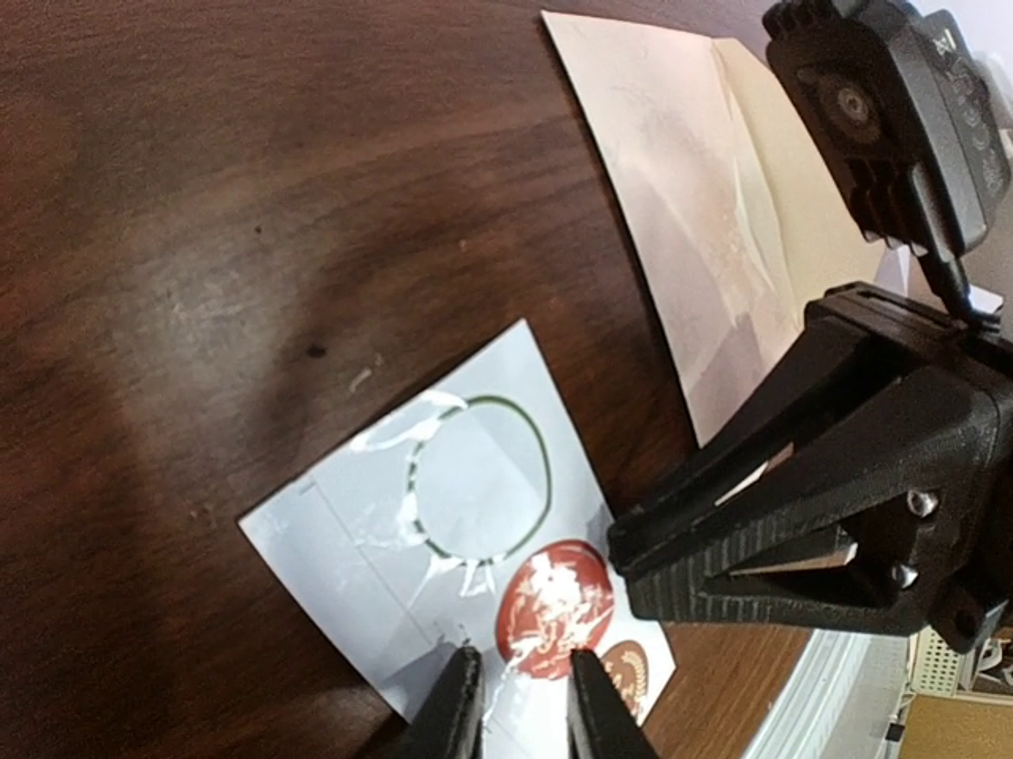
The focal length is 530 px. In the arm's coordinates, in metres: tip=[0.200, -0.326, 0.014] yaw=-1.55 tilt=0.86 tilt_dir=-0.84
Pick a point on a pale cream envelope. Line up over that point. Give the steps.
Pale cream envelope: pixel (744, 230)
Going straight down, the gripper lands at: (496, 658)
Offset right in the image: about 0.112 m
Offset up in the image: about 0.123 m
Image right, in the arm's axes = (cos(yaw), sin(yaw)) = (cos(-1.55), sin(-1.55)) = (0.021, -1.000)
Image up, in the arm's axes = (-sin(yaw), cos(yaw)) = (1.000, 0.021)
Move = offset right * image right + offset up * image up = 0.112 * (0.021, -1.000) + 0.123 * (1.000, 0.021) = (0.125, -0.109) m
Goal = tip + move = (0.200, -0.326) + (0.125, -0.109) = (0.325, -0.435) m
Length of the move = sqrt(0.125^2 + (-0.109)^2) = 0.166 m
Lined up already (within 0.02 m)? 0.166 >= 0.02, so no
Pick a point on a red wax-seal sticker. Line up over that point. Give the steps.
Red wax-seal sticker: pixel (557, 601)
Going straight down, the gripper lands at: (496, 658)
Offset right in the image: about 0.017 m
Offset up in the image: about 0.009 m
Image right, in the arm's axes = (cos(yaw), sin(yaw)) = (cos(-1.55), sin(-1.55)) = (0.021, -1.000)
Image up, in the arm's axes = (-sin(yaw), cos(yaw)) = (1.000, 0.021)
Move = offset right * image right + offset up * image up = 0.017 * (0.021, -1.000) + 0.009 * (1.000, 0.021) = (0.009, -0.017) m
Goal = tip + move = (0.200, -0.326) + (0.009, -0.017) = (0.209, -0.343) m
Length of the move = sqrt(0.009^2 + (-0.017)^2) = 0.019 m
Lined up already (within 0.02 m)? 0.019 < 0.02, so yes
